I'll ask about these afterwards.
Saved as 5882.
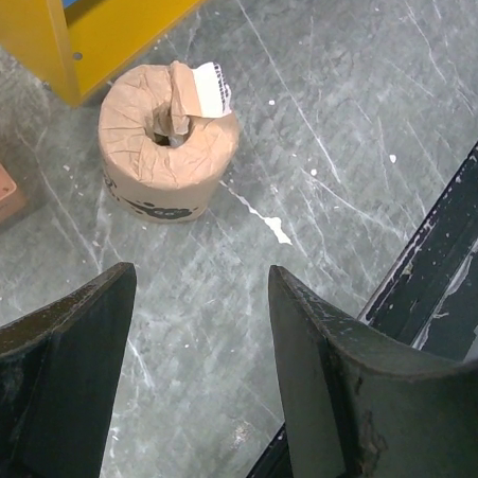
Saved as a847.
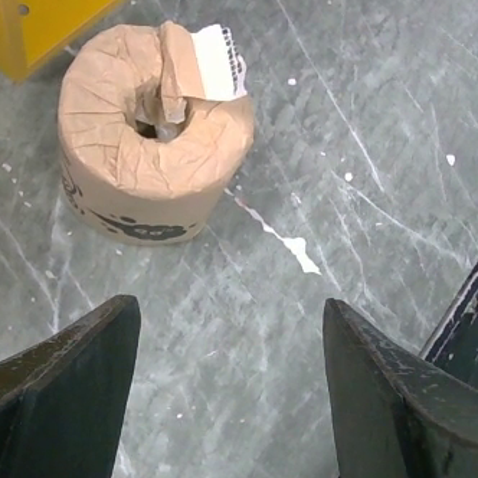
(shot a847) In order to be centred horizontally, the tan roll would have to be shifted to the right.
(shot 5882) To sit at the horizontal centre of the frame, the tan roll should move right.
